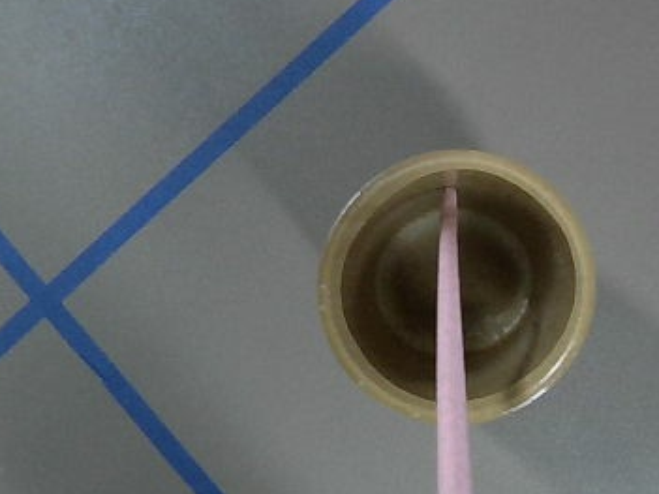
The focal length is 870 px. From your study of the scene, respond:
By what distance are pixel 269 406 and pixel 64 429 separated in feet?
0.31

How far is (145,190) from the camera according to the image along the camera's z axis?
1.312ft

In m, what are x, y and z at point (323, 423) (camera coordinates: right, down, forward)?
(-0.002, 0.079, 0.387)

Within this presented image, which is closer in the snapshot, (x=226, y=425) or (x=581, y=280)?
(x=581, y=280)

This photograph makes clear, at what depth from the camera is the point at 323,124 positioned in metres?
0.39

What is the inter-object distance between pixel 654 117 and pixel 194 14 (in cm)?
20.7

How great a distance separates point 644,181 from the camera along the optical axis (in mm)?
368

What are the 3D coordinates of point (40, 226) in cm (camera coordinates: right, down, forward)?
(-13.1, -0.9, 40.7)

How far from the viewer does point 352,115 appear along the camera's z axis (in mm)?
387

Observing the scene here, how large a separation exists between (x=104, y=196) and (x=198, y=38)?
8.3 cm

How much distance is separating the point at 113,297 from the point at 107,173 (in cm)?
5.6

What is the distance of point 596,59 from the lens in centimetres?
37.2

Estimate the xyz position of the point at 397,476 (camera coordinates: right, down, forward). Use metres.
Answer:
(0.030, 0.102, 0.382)

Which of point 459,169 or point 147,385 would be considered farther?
point 147,385

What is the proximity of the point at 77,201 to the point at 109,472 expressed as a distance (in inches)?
4.88

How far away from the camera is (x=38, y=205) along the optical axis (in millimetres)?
407

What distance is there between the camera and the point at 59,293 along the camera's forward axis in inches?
15.95

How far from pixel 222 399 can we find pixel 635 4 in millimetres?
251

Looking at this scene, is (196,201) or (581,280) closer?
(581,280)

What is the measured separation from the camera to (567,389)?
14.62 inches

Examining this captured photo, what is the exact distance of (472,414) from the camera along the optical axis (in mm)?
255

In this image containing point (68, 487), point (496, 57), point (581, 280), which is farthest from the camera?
point (68, 487)

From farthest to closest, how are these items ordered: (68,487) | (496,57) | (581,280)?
(68,487)
(496,57)
(581,280)
